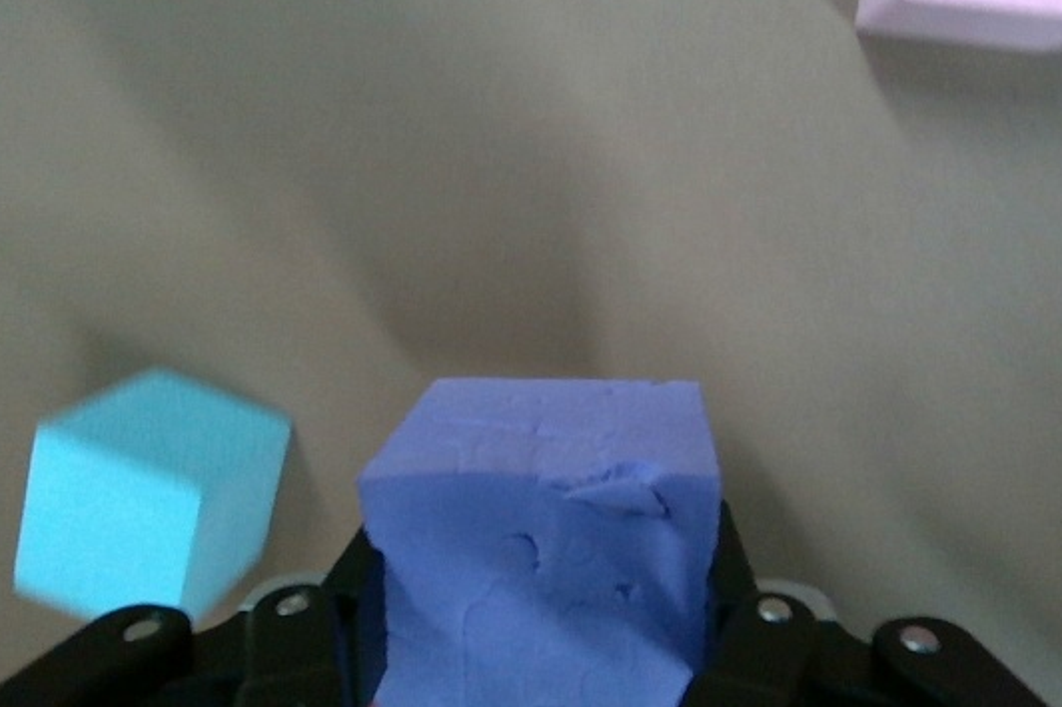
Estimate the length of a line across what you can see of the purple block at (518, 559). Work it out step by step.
Real size: about 5.5 cm
Edge pixels: (386, 559), (709, 559)
Size in the image = 709 - 386 = 323 px
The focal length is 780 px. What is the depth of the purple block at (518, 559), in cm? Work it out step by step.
Depth = focal length * real size / size in the image = 780 * 5.5 / 323 = 13.3 cm
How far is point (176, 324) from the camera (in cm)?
30.0
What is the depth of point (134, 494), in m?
0.248
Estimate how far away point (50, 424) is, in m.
0.251
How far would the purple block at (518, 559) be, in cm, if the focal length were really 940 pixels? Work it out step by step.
Depth = focal length * real size / size in the image = 940 * 5.5 / 323 = 16.0 cm
